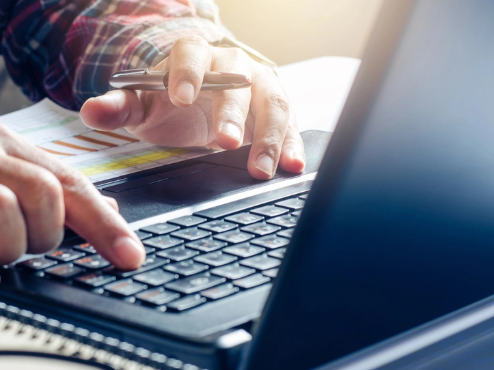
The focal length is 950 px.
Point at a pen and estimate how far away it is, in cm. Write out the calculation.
Pixel: (162, 80)
Opposite edges: (110, 80), (249, 81)
Apparent size = sqrt((249 - 110)**2 + (81 - 80)**2) = 139 px
Actual size ~ 9.3 cm
Depth = focal length * actual size / apparent size = 950 * 9.3 / 139 = 63.6 cm
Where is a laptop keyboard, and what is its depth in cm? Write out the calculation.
Pixel: (184, 257)
Opposite edges: (20, 269), (289, 238)
Apparent size = sqrt((289 - 20)**2 + (269 - 238)**2) = 271 px
Actual size ~ 12.5 cm
Depth = focal length * actual size / apparent size = 950 * 12.5 / 271 = 43.8 cm
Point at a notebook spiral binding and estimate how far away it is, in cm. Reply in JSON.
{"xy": [120, 350], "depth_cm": 37.5}
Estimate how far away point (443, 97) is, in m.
0.344
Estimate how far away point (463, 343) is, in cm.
40.7
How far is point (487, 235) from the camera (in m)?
0.396
